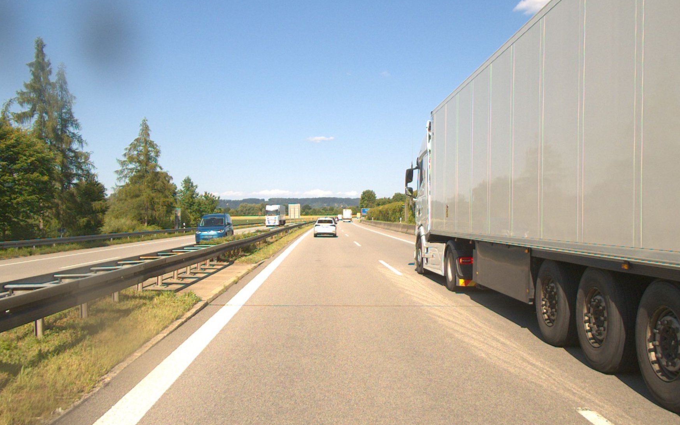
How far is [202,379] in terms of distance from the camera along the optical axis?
5.88 m

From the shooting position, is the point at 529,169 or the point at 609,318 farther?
the point at 529,169

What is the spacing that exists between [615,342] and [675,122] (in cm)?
234

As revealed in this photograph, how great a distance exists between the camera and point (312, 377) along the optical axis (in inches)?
235

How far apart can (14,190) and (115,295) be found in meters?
30.3

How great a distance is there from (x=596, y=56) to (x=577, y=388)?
3155mm

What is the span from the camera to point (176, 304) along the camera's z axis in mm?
9901

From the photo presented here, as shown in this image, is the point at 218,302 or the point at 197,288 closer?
the point at 218,302

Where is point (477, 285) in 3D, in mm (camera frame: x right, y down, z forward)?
(2589, 1322, 11908)

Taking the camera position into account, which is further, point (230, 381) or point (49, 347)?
point (49, 347)

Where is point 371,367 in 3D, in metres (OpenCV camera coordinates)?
(0.32, 1.49, 6.37)

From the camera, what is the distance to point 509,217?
9.23 meters

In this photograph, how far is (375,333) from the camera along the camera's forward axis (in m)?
8.18

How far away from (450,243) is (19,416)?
10385mm

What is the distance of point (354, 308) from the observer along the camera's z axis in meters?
10.5

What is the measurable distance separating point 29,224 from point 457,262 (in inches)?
1280

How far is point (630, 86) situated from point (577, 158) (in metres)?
1.26

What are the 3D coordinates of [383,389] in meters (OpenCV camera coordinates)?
(0.38, 1.48, 5.52)

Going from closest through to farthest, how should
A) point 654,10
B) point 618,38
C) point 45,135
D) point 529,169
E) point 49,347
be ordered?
point 654,10, point 618,38, point 49,347, point 529,169, point 45,135

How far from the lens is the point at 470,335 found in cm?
811

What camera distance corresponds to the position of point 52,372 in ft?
18.7

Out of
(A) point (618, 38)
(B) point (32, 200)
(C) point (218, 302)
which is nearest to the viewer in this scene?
(A) point (618, 38)

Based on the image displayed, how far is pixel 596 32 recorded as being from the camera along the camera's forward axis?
6.42 metres
